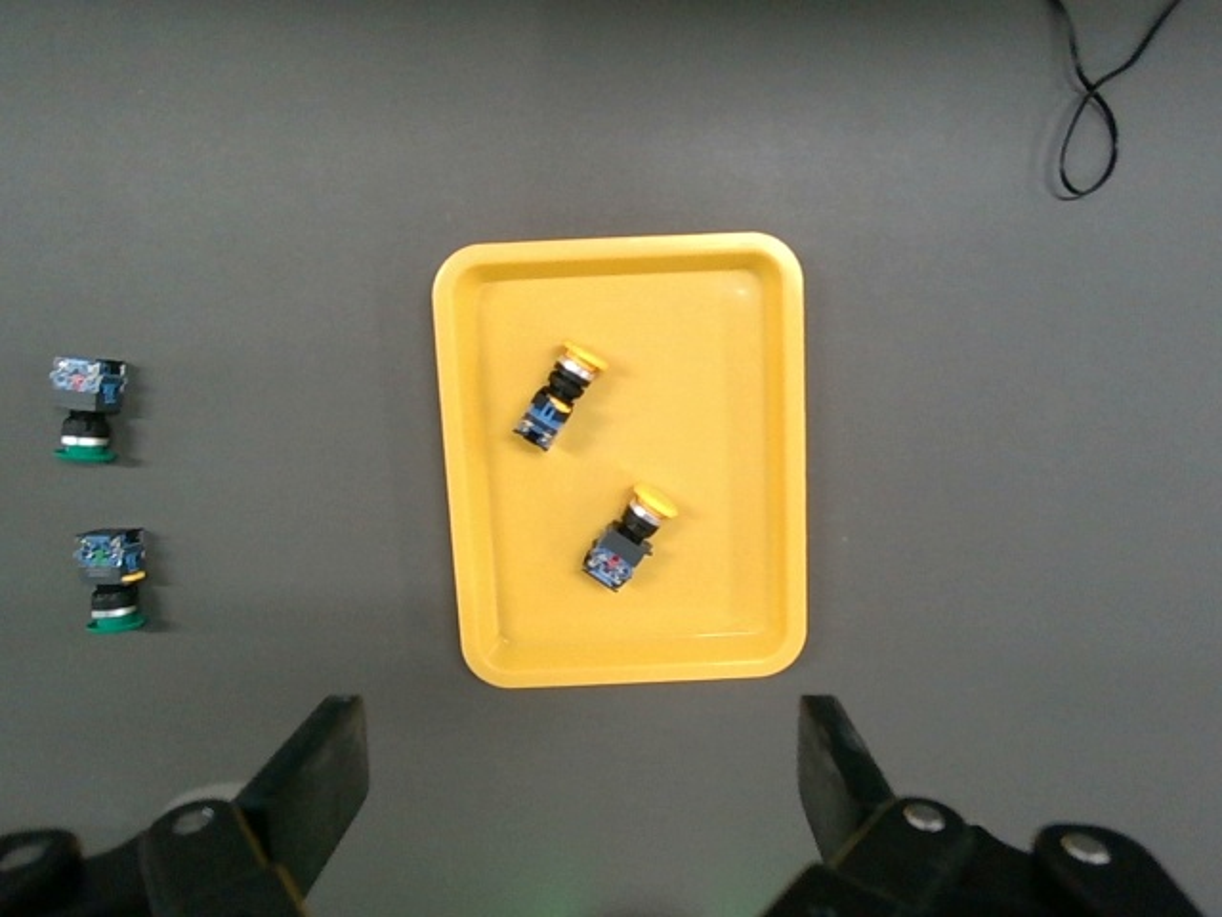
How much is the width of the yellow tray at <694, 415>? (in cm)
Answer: Somewhere near 26.2 cm.
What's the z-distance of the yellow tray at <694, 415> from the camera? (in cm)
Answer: The depth is 56.4 cm.
